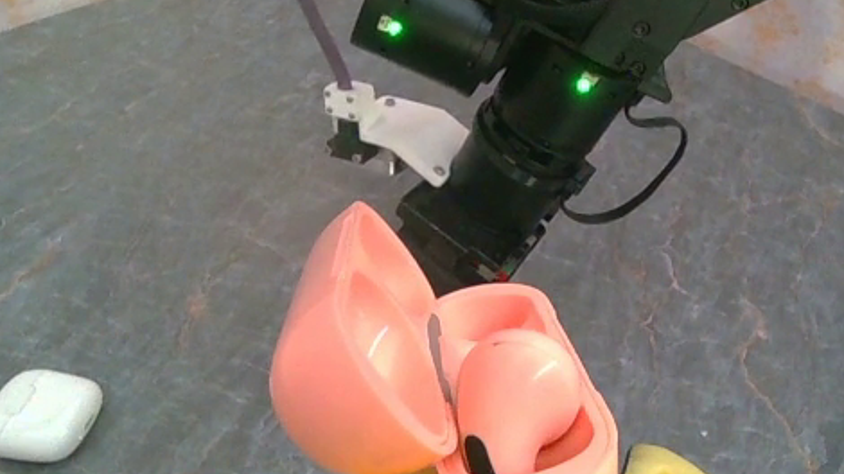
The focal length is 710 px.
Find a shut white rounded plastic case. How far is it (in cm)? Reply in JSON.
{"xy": [40, 417], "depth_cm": 33.4}
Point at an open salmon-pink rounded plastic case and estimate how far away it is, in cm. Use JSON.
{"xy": [361, 349], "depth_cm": 7.3}
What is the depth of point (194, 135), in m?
0.52
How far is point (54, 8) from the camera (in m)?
0.61
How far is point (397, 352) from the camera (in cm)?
8.0
